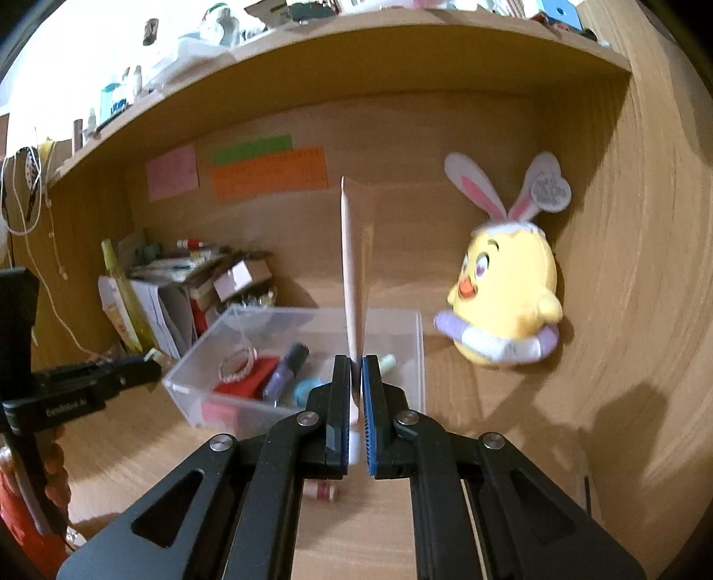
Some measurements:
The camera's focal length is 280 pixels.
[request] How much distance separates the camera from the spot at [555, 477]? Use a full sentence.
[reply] The spot at [555, 477] lies at roughly 16.7cm from the camera.
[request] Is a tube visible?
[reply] Yes.
